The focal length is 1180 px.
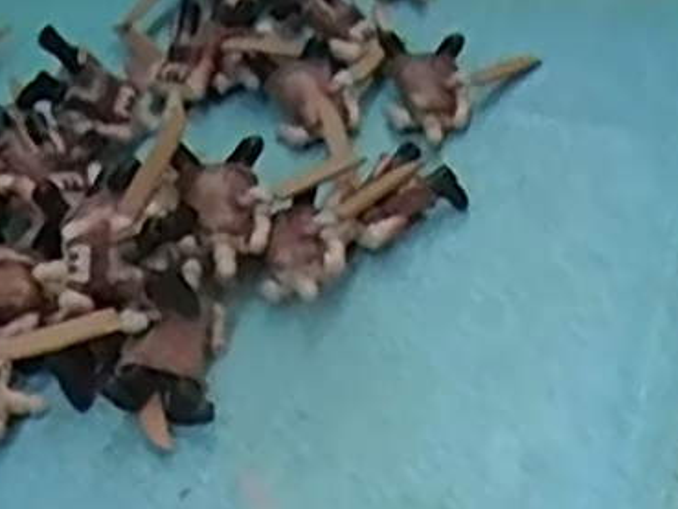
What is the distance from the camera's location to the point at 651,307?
431 mm

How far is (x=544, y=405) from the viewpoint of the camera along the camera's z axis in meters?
0.40

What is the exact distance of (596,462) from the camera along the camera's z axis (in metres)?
0.39

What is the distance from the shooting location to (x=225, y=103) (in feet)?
1.75

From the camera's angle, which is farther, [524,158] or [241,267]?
[524,158]

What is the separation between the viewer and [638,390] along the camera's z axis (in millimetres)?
405

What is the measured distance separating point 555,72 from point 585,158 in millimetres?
62

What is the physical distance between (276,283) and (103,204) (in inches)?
2.83

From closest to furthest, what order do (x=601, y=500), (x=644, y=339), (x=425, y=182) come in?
(x=601, y=500)
(x=644, y=339)
(x=425, y=182)

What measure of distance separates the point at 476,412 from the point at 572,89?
188 millimetres

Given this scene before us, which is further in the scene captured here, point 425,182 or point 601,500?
point 425,182

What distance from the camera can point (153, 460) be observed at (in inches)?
15.95

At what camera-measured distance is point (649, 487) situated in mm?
379

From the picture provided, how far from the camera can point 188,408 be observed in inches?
16.14

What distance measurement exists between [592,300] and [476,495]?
0.10 meters

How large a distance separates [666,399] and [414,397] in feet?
0.28

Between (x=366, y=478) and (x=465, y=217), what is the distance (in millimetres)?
125

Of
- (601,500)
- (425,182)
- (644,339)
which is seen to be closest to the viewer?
(601,500)

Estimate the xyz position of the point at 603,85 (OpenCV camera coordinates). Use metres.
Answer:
(0.121, -0.077, 0.534)

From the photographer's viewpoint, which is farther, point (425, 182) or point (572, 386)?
point (425, 182)

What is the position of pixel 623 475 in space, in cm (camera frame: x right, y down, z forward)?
(9.3, 7.2, 38.3)

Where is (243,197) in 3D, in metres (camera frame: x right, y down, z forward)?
(-0.036, -0.021, 0.448)

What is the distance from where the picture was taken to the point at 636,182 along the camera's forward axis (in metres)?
0.47
